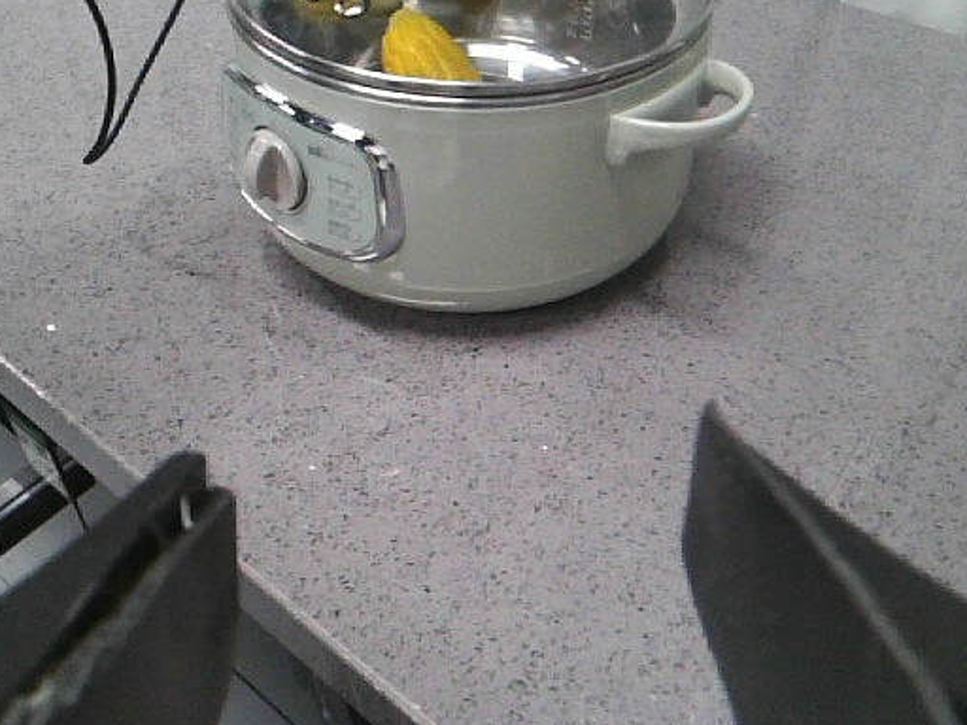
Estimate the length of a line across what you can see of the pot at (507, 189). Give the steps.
Physical size ≈ 23.5 cm
Edges: (225, 100), (750, 104)
Size in the image = √((750 − 225)² + (104 − 100)²) = 525 px
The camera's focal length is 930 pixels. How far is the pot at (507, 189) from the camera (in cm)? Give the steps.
Depth = focal length × physical size / size in the image = 930 × 23.5 / 525 = 41.6 cm
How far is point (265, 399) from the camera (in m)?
0.43
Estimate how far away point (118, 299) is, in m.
0.48
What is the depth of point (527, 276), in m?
0.43
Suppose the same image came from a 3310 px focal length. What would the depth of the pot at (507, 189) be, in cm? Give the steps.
Depth = focal length × physical size / size in the image = 3310 × 23.5 / 525 = 148.2 cm
